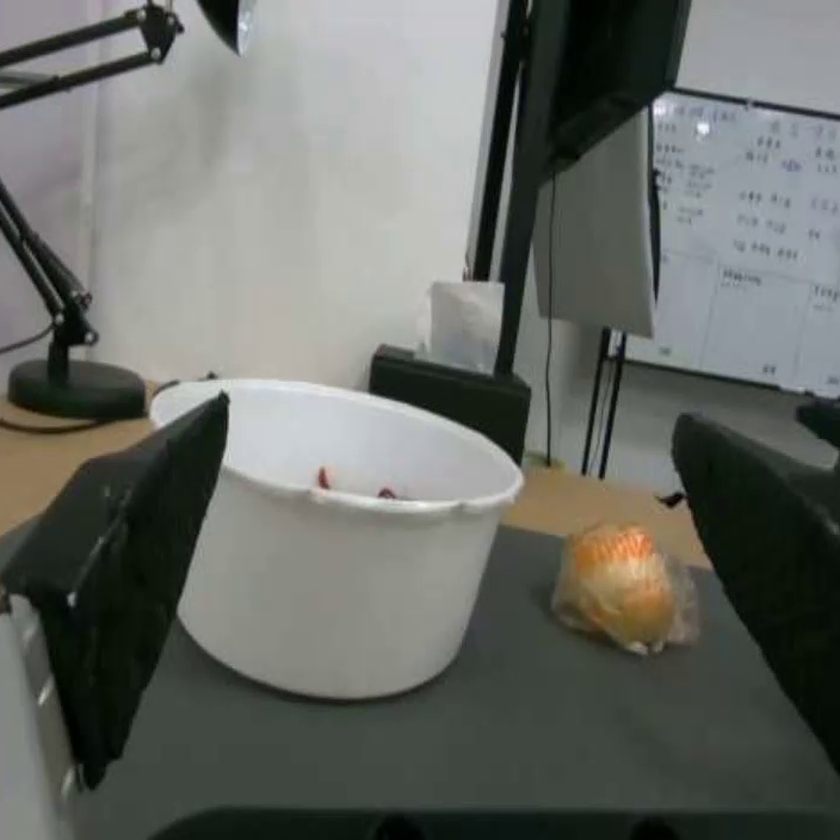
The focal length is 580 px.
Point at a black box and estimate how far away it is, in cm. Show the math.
Location: (489, 403)
Edges: (376, 351), (526, 424)
Span in the image = √((526 - 376)² + (424 - 351)²) = 167 px
True span ≈ 19.9 cm
Distance = focal length × true span / span in the image = 580 × 19.9 / 167 = 69.1 cm
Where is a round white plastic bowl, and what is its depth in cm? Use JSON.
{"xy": [322, 592], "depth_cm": 28.7}
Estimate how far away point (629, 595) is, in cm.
40.2
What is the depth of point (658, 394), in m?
2.956
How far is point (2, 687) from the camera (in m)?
0.065
